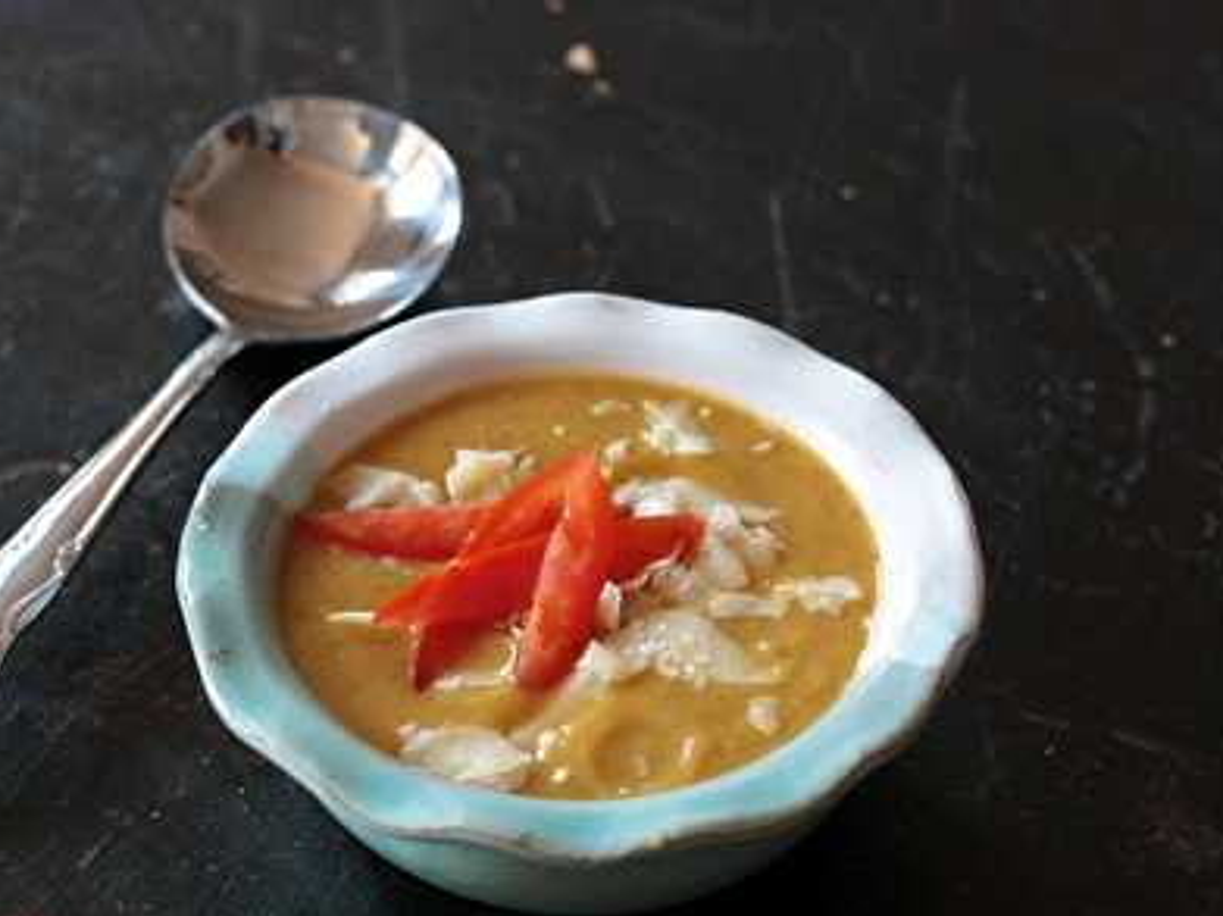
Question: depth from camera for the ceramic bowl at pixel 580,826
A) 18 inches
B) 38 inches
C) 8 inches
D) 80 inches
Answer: A

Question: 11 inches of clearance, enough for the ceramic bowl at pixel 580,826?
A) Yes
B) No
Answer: A

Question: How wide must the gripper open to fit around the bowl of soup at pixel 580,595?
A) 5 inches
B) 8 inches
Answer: A

